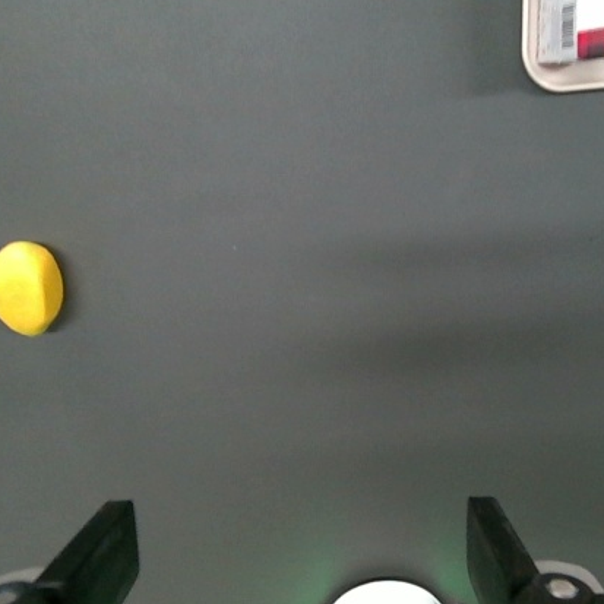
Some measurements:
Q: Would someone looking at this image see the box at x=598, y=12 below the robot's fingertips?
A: No.
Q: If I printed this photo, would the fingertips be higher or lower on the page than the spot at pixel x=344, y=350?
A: Lower.
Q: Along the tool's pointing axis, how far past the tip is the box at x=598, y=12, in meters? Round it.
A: 0.28 meters.
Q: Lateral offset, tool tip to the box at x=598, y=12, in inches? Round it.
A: Right: 8 inches.
